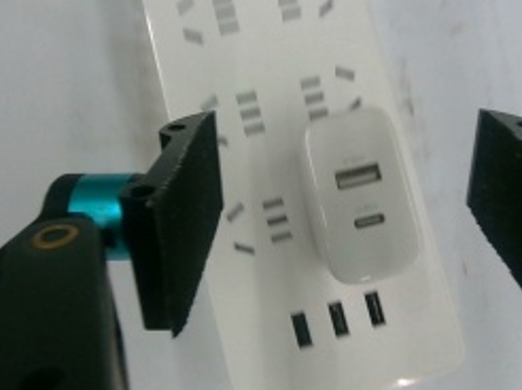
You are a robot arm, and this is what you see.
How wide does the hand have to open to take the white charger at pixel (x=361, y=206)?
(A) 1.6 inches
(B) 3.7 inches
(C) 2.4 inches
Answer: A
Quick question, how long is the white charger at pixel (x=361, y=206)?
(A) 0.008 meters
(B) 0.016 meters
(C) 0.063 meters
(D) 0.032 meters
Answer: C
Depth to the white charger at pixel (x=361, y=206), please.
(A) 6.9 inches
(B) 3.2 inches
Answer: A
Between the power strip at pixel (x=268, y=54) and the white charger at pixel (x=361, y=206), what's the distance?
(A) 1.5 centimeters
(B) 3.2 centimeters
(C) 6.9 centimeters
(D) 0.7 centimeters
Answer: C
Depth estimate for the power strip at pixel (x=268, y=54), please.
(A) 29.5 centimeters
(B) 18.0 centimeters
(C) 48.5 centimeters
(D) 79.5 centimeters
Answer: B
